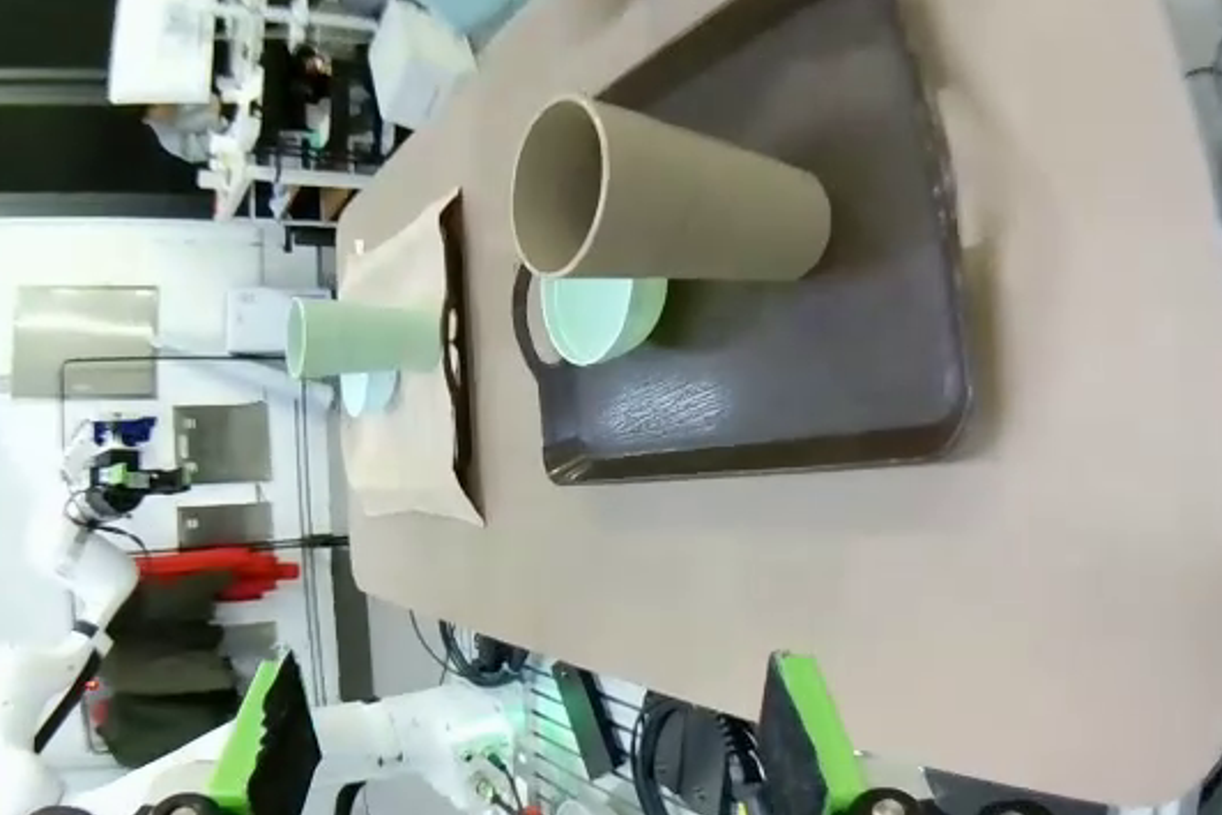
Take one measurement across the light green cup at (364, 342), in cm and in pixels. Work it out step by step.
True size: about 7.1 cm
Edges: (364, 305), (364, 371)
Apparent size = 371 - 305 = 66 px
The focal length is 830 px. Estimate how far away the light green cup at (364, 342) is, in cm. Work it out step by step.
Depth = focal length * true size / apparent size = 830 * 7.1 / 66 = 89.3 cm
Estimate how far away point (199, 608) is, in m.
3.910
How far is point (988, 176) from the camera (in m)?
0.341
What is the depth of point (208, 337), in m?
4.130
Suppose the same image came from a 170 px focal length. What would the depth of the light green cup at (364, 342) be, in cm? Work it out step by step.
Depth = focal length * true size / apparent size = 170 * 7.1 / 66 = 18.3 cm
